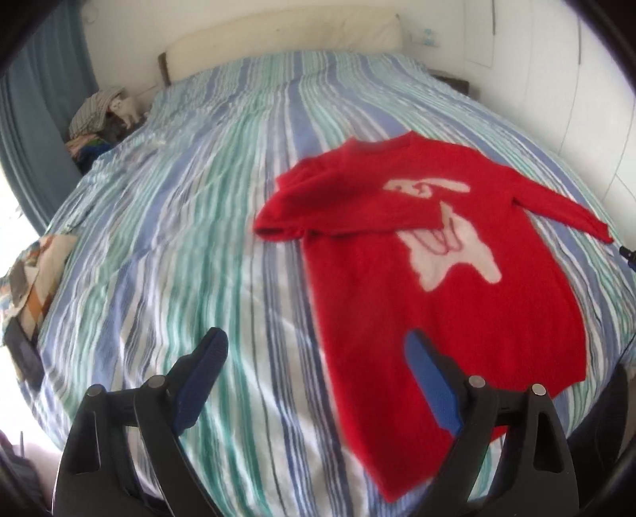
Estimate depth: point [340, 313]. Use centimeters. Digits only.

22.2

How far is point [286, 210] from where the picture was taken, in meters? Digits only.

0.285

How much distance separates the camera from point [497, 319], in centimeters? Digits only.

19.1

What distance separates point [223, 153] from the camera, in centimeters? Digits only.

47.3

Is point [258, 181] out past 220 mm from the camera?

yep

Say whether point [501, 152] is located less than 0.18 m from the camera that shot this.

nope

